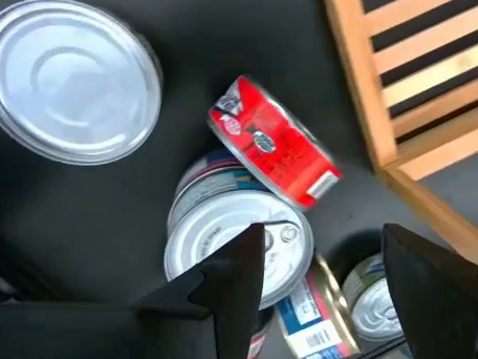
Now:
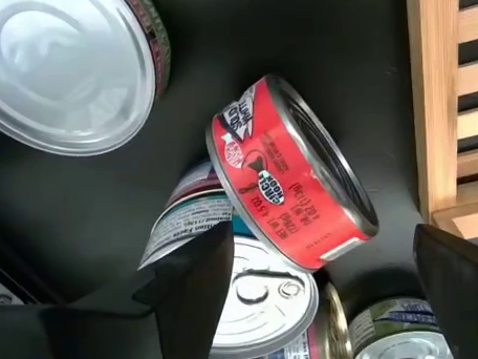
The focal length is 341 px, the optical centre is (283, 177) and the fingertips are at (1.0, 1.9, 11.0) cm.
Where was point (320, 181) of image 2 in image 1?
[298, 131]
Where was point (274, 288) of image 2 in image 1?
[277, 234]
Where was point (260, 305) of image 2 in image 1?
[269, 254]
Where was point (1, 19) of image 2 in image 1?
[38, 63]
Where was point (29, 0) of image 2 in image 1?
[61, 46]
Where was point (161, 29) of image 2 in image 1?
[156, 57]
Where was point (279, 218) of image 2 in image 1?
[274, 163]
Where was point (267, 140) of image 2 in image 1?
[255, 111]
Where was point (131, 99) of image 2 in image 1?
[141, 109]
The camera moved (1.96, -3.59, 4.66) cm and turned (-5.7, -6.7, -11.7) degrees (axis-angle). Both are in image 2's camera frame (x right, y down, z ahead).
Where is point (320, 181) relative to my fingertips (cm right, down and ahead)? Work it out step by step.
Match in image 1: (298, 131)
Lens distortion: small
With the camera's turn undone = (298, 131) rotated by (5.7, 6.7, 11.7) degrees = (352, 103)
Parallax in y = 103 − 181 = -78 px
Pixels from centre = 103 − 177 = -74 px
Depth = (focal length × move down − pixels from centre × move ahead) ÷ parallax = (341 × (-3.59) − (-74) × 4.66) ÷ (-78) = (-1224.19 − (-344.84)) ÷ (-78) = -879.35 ÷ (-78) = 11.3 cm
Right of the camera = (x − centre x) × depth ÷ focal length = (320 − 283) × 11.3 ÷ 341 = 1.2 cm
Down from the camera = (y − centre y) × depth ÷ focal length = (181 − 177) × 11.3 ÷ 341 = 0.1 cm
From the fingertips = (right, down, depth) − fingertips = (1.2, 0.1, 11.3) − (1.0, 1.9, 11.0) = (0.2, -1.8, 0.3) cm
If I closed now, would that point be between the fingertips? maybe
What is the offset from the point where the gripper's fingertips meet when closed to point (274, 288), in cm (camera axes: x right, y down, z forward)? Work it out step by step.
Match in image 1: (277, 234)
Lens distortion: small
With the camera's turn undone = (277, 234) rotated by (5.7, 6.7, 11.7) degrees = (309, 202)
Parallax in y = 202 − 288 = -86 px
Pixels from centre = 202 − 177 = 25 px
Depth = (focal length × move down − pixels from centre × move ahead) ÷ parallax = (341 × (-3.59) − 25 × 4.66) ÷ (-86) = (-1224.19 − 116.5) ÷ (-86) = -1340.69 ÷ (-86) = 15.6 cm
Right of the camera = (x − centre x) × depth ÷ focal length = (274 − 283) × 15.6 ÷ 341 = -0.4 cm
Down from the camera = (y − centre y) × depth ÷ focal length = (288 − 177) × 15.6 ÷ 341 = 5.1 cm
From the fingertips = (right, down, depth) − fingertips = (-0.4, 5.1, 15.6) − (1.0, 1.9, 11.0) = (-1.4, 3.2, 4.6) cm
If I closed now, would that point be between the fingertips? no
